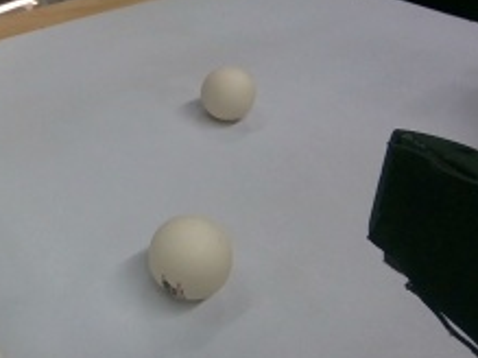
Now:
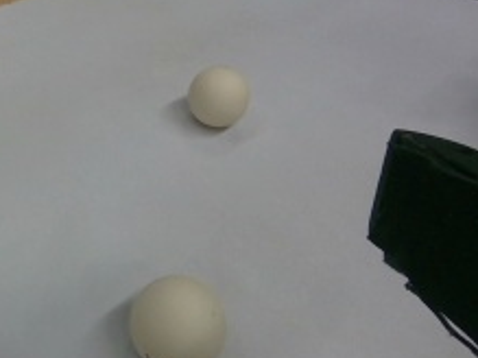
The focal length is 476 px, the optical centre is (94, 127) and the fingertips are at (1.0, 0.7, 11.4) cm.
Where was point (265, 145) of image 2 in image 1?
[271, 135]
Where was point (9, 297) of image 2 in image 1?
[42, 245]
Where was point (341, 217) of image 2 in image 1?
[343, 193]
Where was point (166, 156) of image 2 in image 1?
[181, 142]
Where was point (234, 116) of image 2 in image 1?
[242, 109]
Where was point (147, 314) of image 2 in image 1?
[162, 241]
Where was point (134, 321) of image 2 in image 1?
[152, 256]
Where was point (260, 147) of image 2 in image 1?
[267, 136]
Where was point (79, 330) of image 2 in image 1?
[104, 269]
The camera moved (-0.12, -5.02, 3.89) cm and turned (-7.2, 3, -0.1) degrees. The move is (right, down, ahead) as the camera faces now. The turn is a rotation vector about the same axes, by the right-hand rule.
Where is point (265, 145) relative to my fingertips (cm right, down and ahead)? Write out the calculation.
Match in image 1: (271, 135)
Lens distortion: small
Corrected for the turn = (271, 135) rotated by (7.2, -3, 0.1) degrees = (244, 76)
Parallax in y = 76 - 145 = -69 px
Pixels from centre = 76 - 127 = -51 px
Depth = (focal length · move down - pixels from centre · move ahead) / parallax = (476 · (-5.02) - (-51) · 3.89) / (-69) = (-2389.52 - (-198.39)) / (-69) = -2191.13 / (-69) = 31.8 cm
Right of the camera = (x - centre x) · depth / focal length = (265 - 94) · 31.8 / 476 = 11.4 cm
Down from the camera = (y - centre y) · depth / focal length = (145 - 127) · 31.8 / 476 = 1.2 cm
Offset = (right, down, depth) - fingertips = (11.4, 1.2, 31.8) - (1.0, 0.7, 11.4) = (10.4, 0.5, 20.4) cm
Is that point where the fingertips would close? no
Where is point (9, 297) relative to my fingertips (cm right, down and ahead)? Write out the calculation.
Match in image 1: (42, 245)
Lens distortion: small
Corrected for the turn = (42, 245) rotated by (7.2, -3, 0.1) degrees = (18, 184)
Parallax in y = 184 - 297 = -113 px
Pixels from centre = 184 - 127 = 57 px
Depth = (focal length · move down - pixels from centre · move ahead) / parallax = (476 · (-5.02) - 57 · 3.89) / (-113) = (-2389.52 - 221.73) / (-113) = -2611.25 / (-113) = 23.1 cm
Right of the camera = (x - centre x) · depth / focal length = (9 - 94) · 23.1 / 476 = -4.1 cm
Down from the camera = (y - centre y) · depth / focal length = (297 - 127) · 23.1 / 476 = 8.3 cm
Offset = (right, down, depth) - fingertips = (-4.1, 8.3, 23.1) - (1.0, 0.7, 11.4) = (-5.1, 7.6, 11.7) cm
Is that point where the fingertips would close? no
